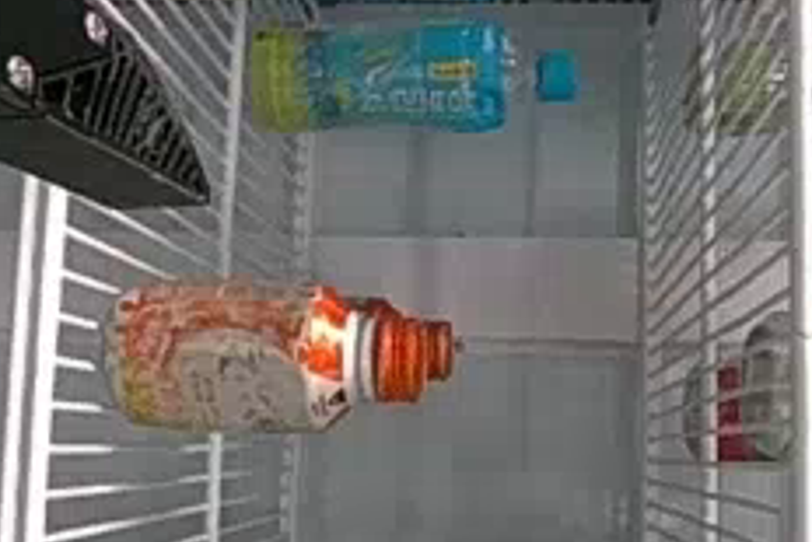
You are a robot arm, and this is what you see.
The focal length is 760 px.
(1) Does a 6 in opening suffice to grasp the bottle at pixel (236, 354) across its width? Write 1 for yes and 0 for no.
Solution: 1
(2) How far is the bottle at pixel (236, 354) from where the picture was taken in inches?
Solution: Roughly 12 in.
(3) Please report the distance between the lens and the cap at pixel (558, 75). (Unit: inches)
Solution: Close to 19 in.
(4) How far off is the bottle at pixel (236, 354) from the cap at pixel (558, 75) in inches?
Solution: Just about 11 in.
